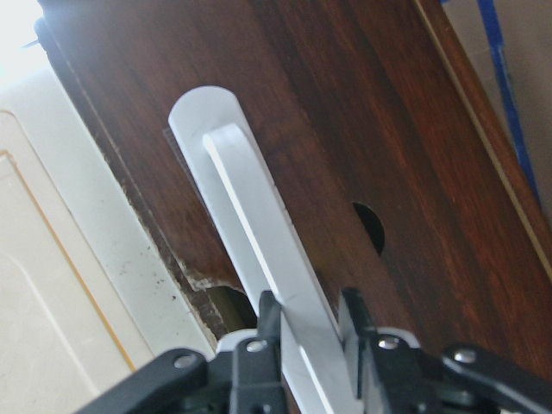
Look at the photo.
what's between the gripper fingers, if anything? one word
handle
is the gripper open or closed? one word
open
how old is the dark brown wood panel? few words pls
can't tell from the photo
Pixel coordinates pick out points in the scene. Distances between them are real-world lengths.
How far are the spot at (444, 18) and the spot at (72, 267) from each other?
~248 mm
So how far away from us is the handle near (250, 223) in this picture?
~136 mm
Work out how far the handle near (250, 223) is from the spot at (254, 189).
~12 mm
